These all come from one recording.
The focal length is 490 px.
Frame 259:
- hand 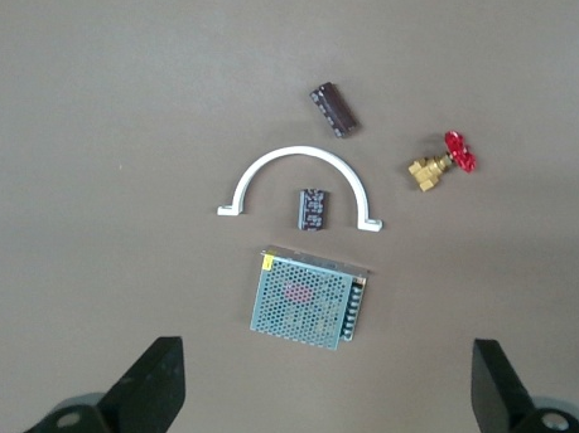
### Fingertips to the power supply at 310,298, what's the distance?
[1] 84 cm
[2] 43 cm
2

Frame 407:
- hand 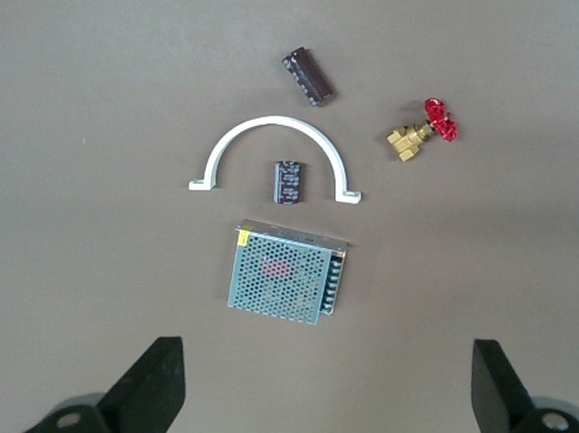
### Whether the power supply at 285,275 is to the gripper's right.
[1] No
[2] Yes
1

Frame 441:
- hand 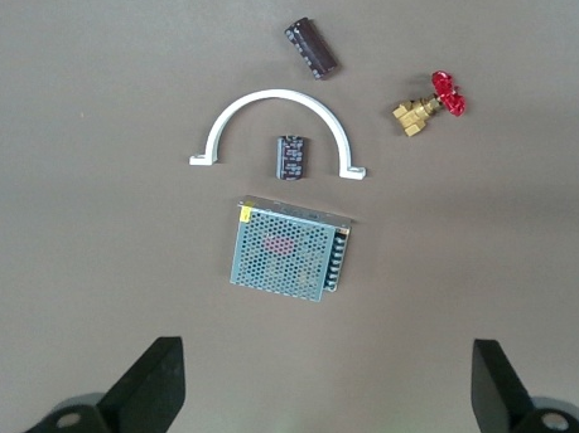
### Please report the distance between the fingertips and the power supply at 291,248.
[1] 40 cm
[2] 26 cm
1

